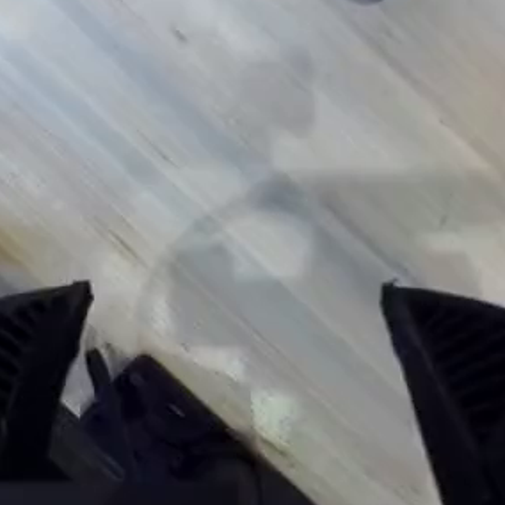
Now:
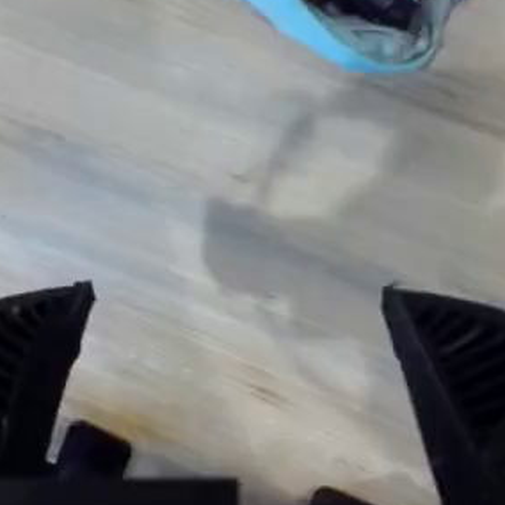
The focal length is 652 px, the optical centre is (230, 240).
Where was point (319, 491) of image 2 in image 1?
[140, 356]
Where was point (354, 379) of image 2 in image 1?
[214, 265]
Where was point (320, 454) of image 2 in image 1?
[155, 322]
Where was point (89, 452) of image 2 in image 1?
out of view
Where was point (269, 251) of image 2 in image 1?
[180, 115]
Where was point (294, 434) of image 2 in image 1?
[138, 295]
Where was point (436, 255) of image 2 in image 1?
[324, 172]
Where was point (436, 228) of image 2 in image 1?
[333, 148]
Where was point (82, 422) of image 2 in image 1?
out of view
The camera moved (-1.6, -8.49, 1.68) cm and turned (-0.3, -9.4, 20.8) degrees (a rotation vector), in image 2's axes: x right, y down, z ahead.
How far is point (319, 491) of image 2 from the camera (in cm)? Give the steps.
Match in image 1: (140, 356)
Lens distortion: small
Without the rotation = (140, 356) rotated by (0.3, 9.4, -20.8) degrees = (291, 357)
Shift in y = 357 − 491 = -134 px
Pixels from centre = 357 − 240 = 117 px
Depth = (focal length × move down − pixels from centre × move ahead) / shift = (652 × (-8.49) − 117 × 1.68) / (-134) = (-5535.48 − 196.56) / (-134) = -5732.04 / (-134) = 42.8 cm
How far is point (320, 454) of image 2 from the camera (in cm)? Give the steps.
Match in image 1: (155, 322)
Lens distortion: small
Without the rotation = (155, 322) rotated by (0.3, 9.4, -20.8) degrees = (293, 320)
Shift in y = 320 − 454 = -134 px
Pixels from centre = 320 − 240 = 80 px
Depth = (focal length × move down − pixels from centre × move ahead) / shift = (652 × (-8.49) − 80 × 1.68) / (-134) = (-5535.48 − 134.4) / (-134) = -5669.88 / (-134) = 42.3 cm
